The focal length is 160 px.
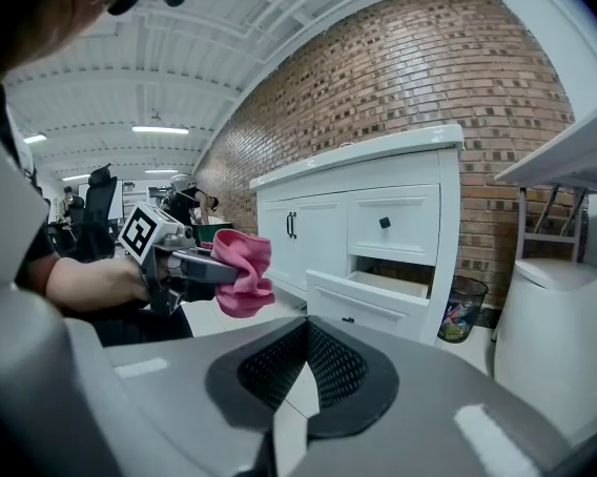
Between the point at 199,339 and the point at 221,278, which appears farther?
the point at 221,278

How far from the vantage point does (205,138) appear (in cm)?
372.9

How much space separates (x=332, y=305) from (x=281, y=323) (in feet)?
1.01

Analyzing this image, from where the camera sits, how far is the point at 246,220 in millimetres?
2303

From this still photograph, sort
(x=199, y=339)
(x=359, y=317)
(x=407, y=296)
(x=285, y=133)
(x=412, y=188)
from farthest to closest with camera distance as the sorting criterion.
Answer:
(x=285, y=133)
(x=412, y=188)
(x=359, y=317)
(x=407, y=296)
(x=199, y=339)

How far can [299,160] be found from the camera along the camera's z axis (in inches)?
53.39

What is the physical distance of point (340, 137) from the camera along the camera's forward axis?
101.6 centimetres

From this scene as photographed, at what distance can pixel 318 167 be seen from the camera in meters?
0.57

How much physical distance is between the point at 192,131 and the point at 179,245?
5.12 m

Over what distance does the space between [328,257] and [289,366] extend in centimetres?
55.6

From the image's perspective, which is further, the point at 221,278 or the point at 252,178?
the point at 252,178

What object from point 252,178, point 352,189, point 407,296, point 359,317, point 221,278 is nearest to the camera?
point 221,278

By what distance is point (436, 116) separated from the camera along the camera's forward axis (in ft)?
1.78

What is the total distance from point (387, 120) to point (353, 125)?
0.785 ft

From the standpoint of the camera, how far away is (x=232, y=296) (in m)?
0.20

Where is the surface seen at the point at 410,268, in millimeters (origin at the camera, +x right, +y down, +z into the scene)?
(606, 163, 740)

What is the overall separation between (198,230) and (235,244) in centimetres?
266.7

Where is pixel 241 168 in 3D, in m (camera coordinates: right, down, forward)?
(-0.898, -1.086, 2.307)

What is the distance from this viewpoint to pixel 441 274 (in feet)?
1.08

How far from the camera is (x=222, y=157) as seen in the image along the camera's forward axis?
299.8 cm

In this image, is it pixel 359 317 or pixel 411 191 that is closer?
pixel 359 317

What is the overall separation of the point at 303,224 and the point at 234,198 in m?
2.24

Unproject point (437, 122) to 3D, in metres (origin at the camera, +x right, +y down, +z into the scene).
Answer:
(0.720, -0.620, 0.548)
